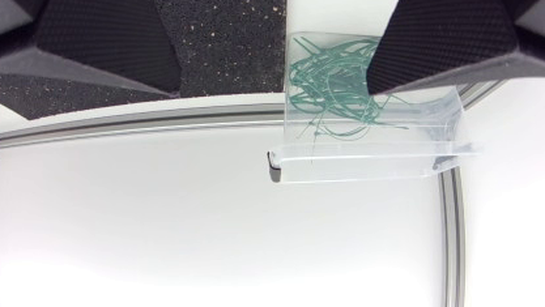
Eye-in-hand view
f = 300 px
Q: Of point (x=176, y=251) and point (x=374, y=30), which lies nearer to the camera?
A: Point (x=374, y=30) is the nearer one.
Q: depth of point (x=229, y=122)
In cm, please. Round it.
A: 61 centimeters from the camera.
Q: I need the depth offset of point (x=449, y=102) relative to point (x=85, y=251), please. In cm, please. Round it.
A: Just about -24 centimeters.
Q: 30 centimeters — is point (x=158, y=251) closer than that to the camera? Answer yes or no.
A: No
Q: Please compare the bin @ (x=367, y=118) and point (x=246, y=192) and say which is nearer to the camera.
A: The bin @ (x=367, y=118) is the nearer one.
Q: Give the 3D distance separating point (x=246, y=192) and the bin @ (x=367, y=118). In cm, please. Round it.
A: Just about 35 centimeters.
